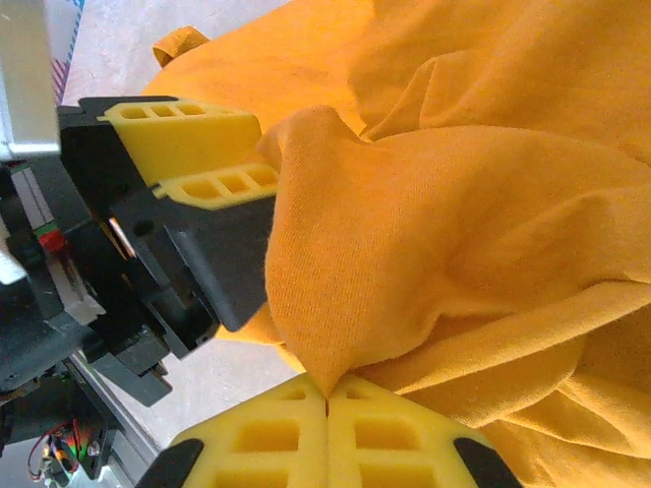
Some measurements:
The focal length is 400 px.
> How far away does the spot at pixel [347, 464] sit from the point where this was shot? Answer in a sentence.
The range from the camera to the spot at pixel [347, 464] is 57 mm.
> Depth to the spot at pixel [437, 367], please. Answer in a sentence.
The image puts the spot at pixel [437, 367] at a depth of 107 mm.
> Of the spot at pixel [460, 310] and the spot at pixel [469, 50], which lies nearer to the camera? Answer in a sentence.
From the camera's viewpoint, the closer of the spot at pixel [460, 310] and the spot at pixel [469, 50] is the spot at pixel [460, 310].
